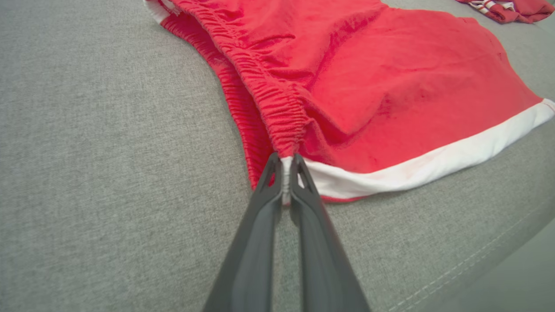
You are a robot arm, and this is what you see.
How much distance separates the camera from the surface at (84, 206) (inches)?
Close to 4.0 in.
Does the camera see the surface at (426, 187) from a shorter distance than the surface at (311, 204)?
No.
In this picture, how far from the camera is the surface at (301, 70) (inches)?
That's 5.6 in.
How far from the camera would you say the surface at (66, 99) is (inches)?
Close to 5.0 in.
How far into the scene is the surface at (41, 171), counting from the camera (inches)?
About 4.1 in from the camera.
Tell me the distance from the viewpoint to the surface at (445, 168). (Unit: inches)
Approximately 5.7 in.
